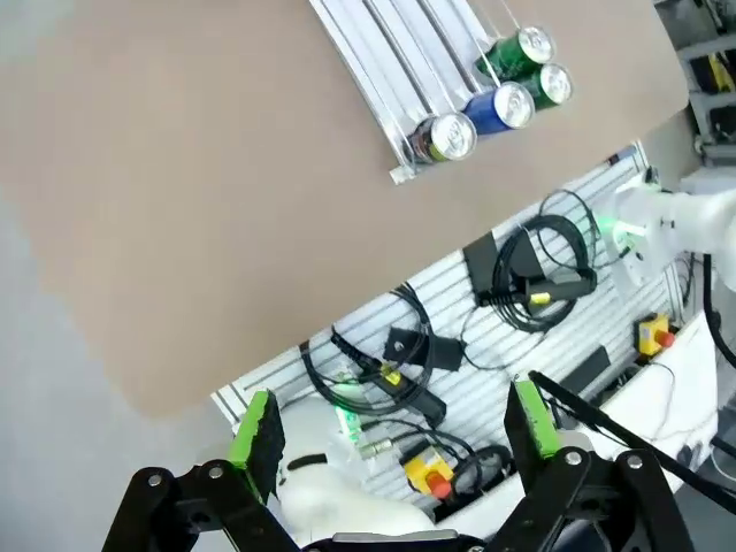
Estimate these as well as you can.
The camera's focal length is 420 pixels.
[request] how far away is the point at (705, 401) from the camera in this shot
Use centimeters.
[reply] 87.7 cm.
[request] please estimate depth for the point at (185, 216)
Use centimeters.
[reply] 49.6 cm.
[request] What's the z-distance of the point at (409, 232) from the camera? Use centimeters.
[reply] 55.9 cm.
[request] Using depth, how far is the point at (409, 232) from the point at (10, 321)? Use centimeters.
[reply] 163.0 cm.
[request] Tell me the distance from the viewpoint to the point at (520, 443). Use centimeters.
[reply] 11.7 cm.
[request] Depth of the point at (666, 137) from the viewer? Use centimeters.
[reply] 165.3 cm.
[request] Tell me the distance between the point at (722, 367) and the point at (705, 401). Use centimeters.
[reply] 145.6 cm.
